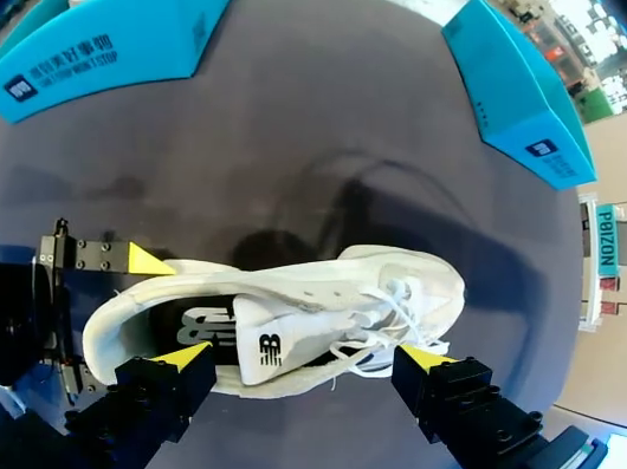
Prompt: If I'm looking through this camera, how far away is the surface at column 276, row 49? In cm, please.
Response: 24.2

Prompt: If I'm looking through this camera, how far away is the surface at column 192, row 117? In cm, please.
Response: 20.9

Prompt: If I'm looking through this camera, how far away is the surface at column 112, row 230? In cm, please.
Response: 17.8

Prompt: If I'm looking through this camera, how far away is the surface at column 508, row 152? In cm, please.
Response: 31.9

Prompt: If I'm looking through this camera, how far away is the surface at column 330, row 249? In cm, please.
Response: 22.6

